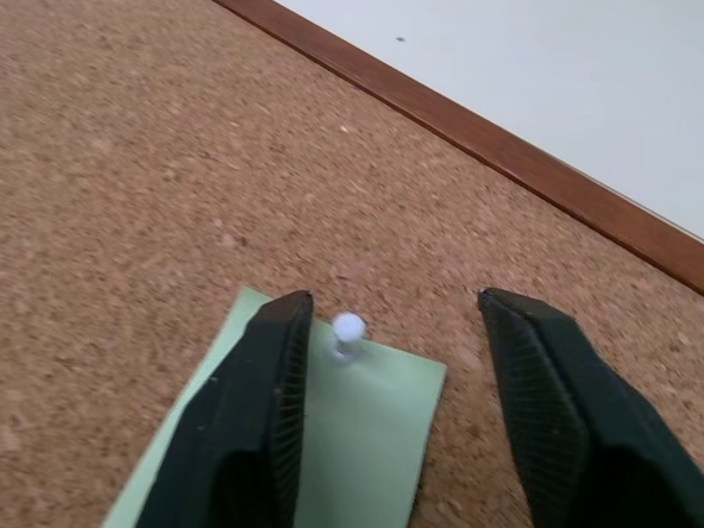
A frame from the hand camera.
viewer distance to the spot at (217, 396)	7.4 cm
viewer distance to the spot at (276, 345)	8.4 cm
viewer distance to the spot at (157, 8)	18.7 cm
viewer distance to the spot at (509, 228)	13.6 cm
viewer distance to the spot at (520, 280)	12.5 cm
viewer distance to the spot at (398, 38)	21.7 cm
